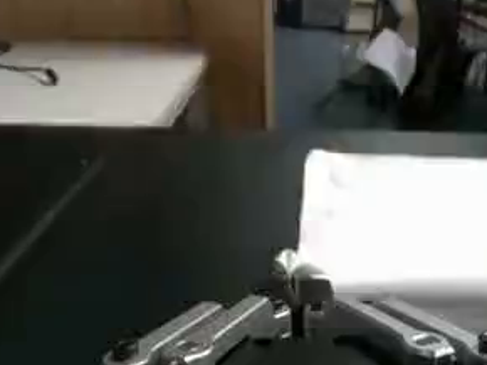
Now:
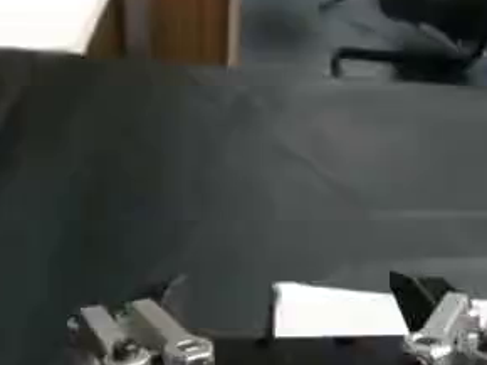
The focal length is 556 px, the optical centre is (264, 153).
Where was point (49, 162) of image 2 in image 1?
[143, 166]
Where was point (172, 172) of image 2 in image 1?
[216, 168]
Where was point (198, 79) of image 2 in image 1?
[235, 133]
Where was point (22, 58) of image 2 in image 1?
[126, 128]
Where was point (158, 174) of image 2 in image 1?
[208, 169]
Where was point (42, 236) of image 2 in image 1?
[140, 191]
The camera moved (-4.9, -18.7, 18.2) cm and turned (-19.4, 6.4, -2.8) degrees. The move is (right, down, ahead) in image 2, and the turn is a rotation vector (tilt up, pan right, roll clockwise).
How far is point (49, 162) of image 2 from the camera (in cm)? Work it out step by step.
Same point in image 1: (143, 166)
Lens distortion: small
Without the rotation = (143, 166) rotated by (19.4, -6.4, 2.8) degrees = (71, -40)
Shift in y = -40 − 162 = -202 px
Pixels from centre = -40 − 153 = -193 px
Depth = (focal length × move down − pixels from centre × move ahead) / shift = (556 × (-18.7) − (-193) × 18.2) / (-202) = (-10397.2 − (-3512.6)) / (-202) = -6884.6 / (-202) = 34.1 cm
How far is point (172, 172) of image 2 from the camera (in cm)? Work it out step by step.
Same point in image 1: (216, 168)
Lens distortion: small
Without the rotation = (216, 168) rotated by (19.4, -6.4, 2.8) degrees = (152, -32)
Shift in y = -32 − 172 = -204 px
Pixels from centre = -32 − 153 = -185 px
Depth = (focal length × move down − pixels from centre × move ahead) / shift = (556 × (-18.7) − (-185) × 18.2) / (-204) = (-10397.2 − (-3367)) / (-204) = -7030.2 / (-204) = 34.5 cm
